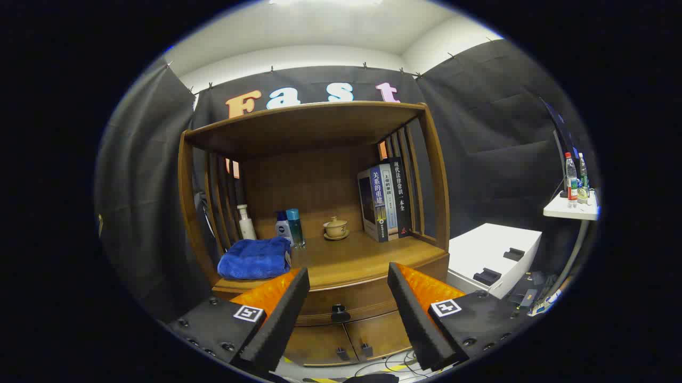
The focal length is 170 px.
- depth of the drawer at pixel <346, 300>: 0.301m
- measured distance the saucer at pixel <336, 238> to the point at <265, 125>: 0.449m
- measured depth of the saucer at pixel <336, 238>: 0.576m
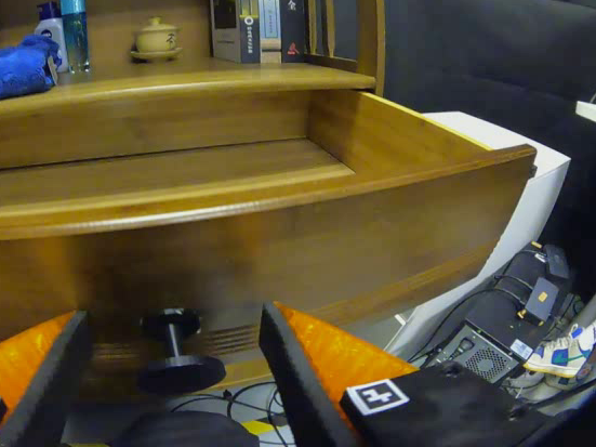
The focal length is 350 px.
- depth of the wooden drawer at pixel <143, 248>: 0.130m
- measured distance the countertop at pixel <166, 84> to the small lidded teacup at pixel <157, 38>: 0.263m
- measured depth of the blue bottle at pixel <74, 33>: 0.378m
